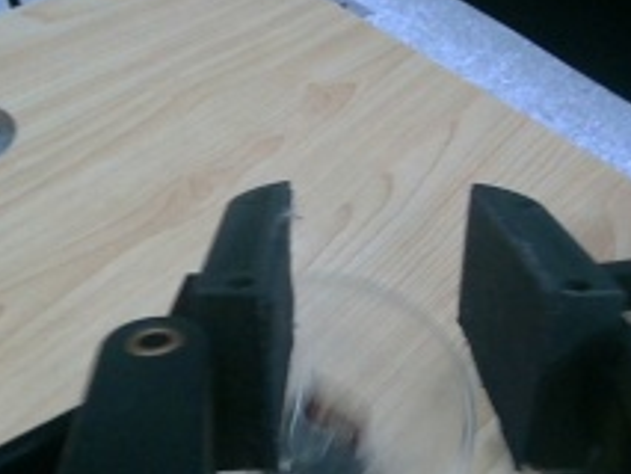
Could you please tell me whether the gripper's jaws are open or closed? The gripper's jaws are open, with a wide gap between them.
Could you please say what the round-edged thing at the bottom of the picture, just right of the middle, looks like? It looks like a clear, round-rimmed object, possibly a container, with something dark and reddish-brown blurred at its lower left.
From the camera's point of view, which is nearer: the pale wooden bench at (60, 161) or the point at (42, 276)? point at (42, 276)
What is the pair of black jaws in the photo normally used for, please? They are normally used for gripping and holding objects.
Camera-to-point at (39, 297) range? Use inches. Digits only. 10.7
